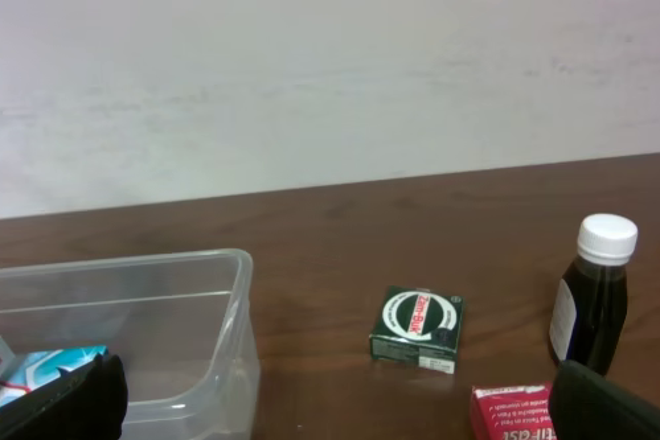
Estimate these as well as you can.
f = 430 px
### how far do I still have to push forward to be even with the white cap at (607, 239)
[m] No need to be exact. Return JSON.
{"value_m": 0.15}

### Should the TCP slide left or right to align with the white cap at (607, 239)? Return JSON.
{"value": "right"}

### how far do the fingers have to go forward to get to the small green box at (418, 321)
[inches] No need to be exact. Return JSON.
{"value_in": 8}

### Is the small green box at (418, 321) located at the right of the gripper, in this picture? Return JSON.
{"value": true}

